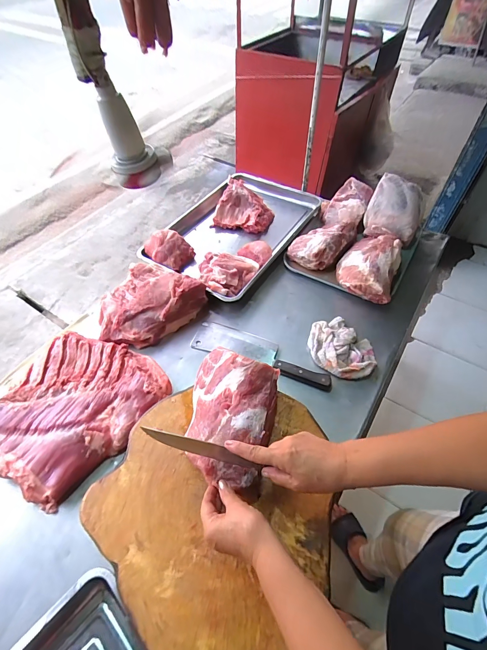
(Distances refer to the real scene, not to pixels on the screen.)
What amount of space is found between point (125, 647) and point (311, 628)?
36.1 cm

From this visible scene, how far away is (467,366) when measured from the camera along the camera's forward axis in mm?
1500

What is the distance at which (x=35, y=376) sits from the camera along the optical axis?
709mm

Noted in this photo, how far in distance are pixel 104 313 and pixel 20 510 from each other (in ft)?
1.46

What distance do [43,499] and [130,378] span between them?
26.6 cm

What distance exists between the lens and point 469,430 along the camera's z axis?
14.03 inches

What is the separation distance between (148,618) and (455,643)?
378mm

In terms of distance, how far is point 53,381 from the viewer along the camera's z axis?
0.70 m

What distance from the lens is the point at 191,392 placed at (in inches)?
24.43

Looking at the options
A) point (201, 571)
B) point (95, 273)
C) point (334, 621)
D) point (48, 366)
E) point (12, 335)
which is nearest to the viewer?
point (334, 621)

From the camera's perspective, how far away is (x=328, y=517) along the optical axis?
0.49 metres

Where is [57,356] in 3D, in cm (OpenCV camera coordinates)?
(-44.0, 7.4, 73.9)

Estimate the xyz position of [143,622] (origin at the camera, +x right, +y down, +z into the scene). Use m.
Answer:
(-0.136, 0.404, 0.425)

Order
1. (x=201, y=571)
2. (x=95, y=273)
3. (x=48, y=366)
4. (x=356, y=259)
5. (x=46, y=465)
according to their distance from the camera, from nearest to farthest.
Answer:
1. (x=201, y=571)
2. (x=46, y=465)
3. (x=48, y=366)
4. (x=356, y=259)
5. (x=95, y=273)

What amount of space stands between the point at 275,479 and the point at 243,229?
85.4 cm

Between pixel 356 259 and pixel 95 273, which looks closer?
pixel 356 259

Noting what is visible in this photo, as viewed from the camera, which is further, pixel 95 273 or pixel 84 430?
pixel 95 273

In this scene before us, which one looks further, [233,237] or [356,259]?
[233,237]

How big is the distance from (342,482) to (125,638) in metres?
0.43

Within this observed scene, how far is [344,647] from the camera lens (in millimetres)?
287

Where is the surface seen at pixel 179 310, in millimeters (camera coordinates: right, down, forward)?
(-171, -38, 833)

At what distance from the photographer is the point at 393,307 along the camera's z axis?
86.6 cm

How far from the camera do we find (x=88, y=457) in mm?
619
